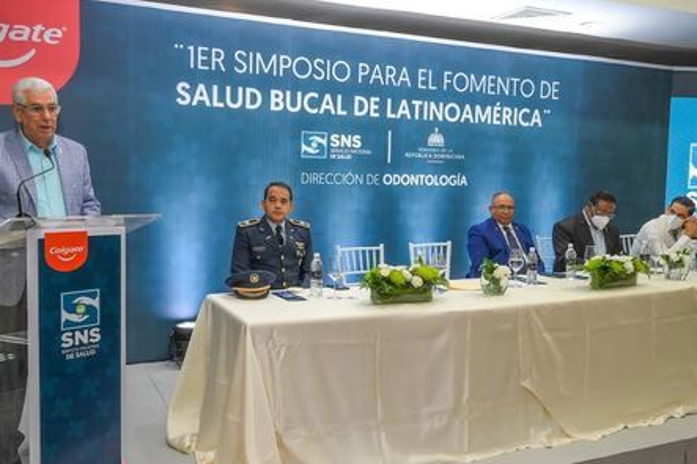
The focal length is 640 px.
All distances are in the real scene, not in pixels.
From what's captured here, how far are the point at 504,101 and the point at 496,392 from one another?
3786 millimetres

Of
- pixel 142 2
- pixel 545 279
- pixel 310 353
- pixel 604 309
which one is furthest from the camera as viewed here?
pixel 142 2

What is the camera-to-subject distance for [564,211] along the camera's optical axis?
21.3 ft

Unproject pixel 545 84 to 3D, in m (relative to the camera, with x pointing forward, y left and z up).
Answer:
(6.19, -1.89, 1.42)

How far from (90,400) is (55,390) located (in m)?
0.14

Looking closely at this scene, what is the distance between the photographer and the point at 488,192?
239 inches

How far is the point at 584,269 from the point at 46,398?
270 cm

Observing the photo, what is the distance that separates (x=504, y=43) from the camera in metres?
6.21

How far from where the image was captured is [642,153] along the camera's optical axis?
684 cm

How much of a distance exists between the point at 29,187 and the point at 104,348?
937 mm

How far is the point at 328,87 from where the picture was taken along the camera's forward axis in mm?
5160

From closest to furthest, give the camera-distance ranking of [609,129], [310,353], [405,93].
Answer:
[310,353] → [405,93] → [609,129]

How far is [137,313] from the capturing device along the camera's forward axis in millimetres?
4517

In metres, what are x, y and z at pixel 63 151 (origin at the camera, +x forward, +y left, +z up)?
(2.93, 1.33, 0.38)

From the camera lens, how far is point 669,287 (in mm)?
3364

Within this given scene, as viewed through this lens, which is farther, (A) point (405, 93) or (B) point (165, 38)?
(A) point (405, 93)

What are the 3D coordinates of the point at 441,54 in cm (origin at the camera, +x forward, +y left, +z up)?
(564, -82, 157)

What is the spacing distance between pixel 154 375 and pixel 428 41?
140 inches

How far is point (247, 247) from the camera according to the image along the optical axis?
3.78 meters

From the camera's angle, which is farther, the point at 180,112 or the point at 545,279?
the point at 180,112

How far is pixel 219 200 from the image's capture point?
4.76 m

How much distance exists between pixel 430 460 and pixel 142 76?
3.21 meters

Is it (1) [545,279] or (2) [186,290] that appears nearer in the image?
(1) [545,279]
